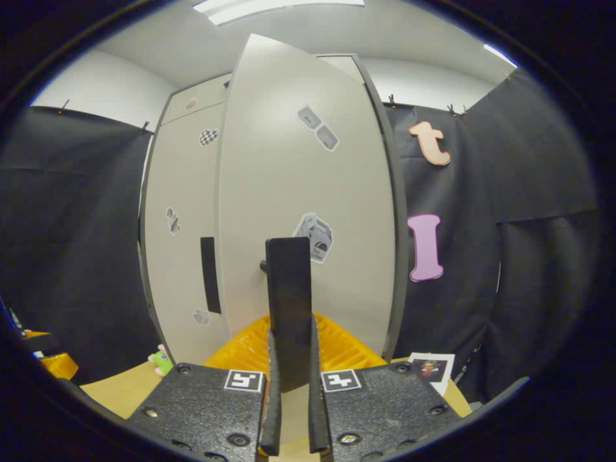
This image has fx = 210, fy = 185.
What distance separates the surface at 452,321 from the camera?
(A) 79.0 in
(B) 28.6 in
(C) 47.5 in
B
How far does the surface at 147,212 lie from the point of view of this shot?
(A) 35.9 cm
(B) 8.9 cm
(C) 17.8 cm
A
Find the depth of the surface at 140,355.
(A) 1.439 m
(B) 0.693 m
B
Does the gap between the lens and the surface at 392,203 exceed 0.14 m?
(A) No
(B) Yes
B
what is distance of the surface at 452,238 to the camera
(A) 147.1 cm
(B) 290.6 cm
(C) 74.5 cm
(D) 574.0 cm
C
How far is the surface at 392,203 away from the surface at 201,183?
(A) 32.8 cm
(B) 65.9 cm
A
